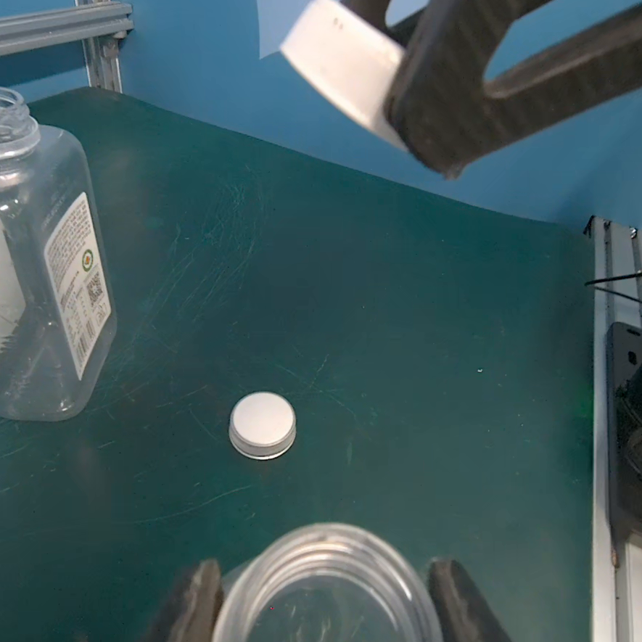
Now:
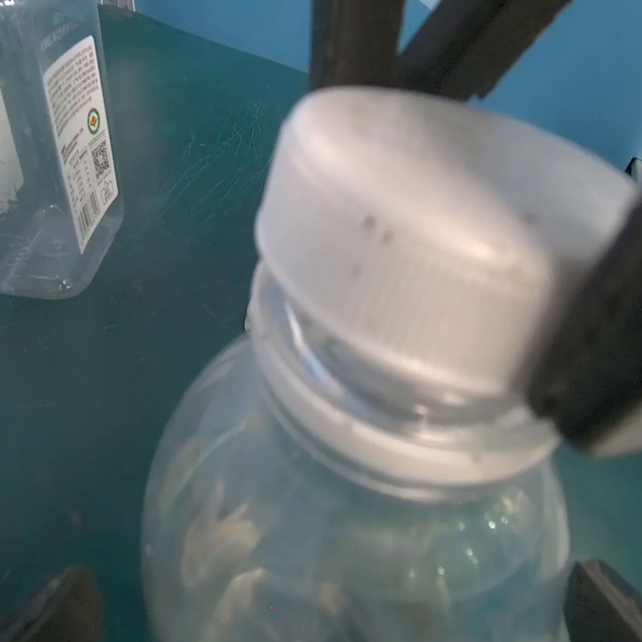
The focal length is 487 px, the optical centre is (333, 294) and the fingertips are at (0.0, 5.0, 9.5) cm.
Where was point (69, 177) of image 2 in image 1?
[67, 319]
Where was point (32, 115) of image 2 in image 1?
[35, 286]
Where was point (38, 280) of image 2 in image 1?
[41, 403]
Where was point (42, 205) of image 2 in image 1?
[41, 324]
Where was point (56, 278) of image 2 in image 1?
[57, 399]
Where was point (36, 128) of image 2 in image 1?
[39, 295]
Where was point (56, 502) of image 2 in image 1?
[66, 626]
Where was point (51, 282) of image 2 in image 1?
[53, 405]
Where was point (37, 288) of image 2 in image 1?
[40, 411]
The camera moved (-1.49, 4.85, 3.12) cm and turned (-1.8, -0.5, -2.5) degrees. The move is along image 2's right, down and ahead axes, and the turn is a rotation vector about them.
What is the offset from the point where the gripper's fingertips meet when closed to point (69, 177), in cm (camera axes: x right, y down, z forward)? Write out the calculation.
Match in image 1: (67, 319)
Lens distortion: small, but non-square pixels can throw off triangulation
Depth by eye ≈ 21.4 cm
Right of the camera ≈ -11.6 cm
Down from the camera ≈ -4.9 cm
Offset = (right, down, depth) - fingertips = (-11.6, -4.9, 21.4) - (0.0, 5.0, 9.5) = (-11.6, -9.9, 11.9) cm
Between the fingers? no
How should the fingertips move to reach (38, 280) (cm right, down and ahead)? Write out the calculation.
Match in image 1: (41, 403)
Lens distortion: small, but non-square pixels can throw off triangulation
Depth by eye ≈ 24.0 cm
Right of the camera = (x - centre x) * depth / focal length = (38 - 333) * 24.0 / 487 = -14.5 cm
Down from the camera = (y - centre y) * depth / focal length = (280 - 294) * 24.0 / 487 = -0.7 cm
Offset = (right, down, depth) - fingertips = (-14.5, -0.7, 24.0) - (0.0, 5.0, 9.5) = (-14.5, -5.7, 14.5) cm
Between the fingers? no
